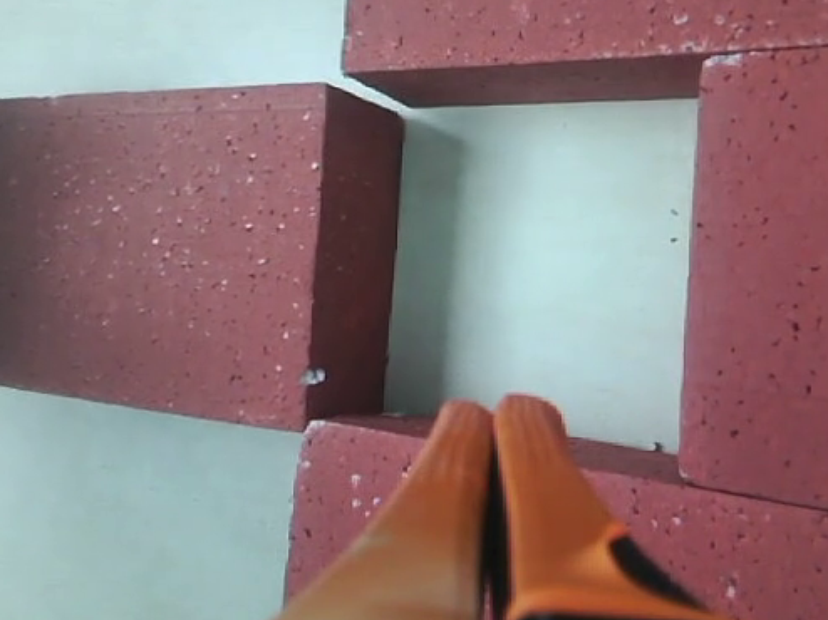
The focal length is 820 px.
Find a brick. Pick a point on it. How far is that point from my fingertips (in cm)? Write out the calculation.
Where the fingertips would meet: at (497, 462), depth ≈ 12.0 cm
Brick: at (180, 250), depth ≈ 30.9 cm
Ahead = object depth − fingertip depth = 30.9 − 12.0 = 18.9 cm
Right of the fingertips ≈ -11.9 cm
Down from the fingertips ≈ -2.9 cm
Total distance = √(ahead² + right² + down²) = √(18.9² + (-11.9)² + (-2.9)²) = 22.5 cm
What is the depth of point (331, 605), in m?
0.068
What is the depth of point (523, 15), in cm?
26.1
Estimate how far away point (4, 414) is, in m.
0.413
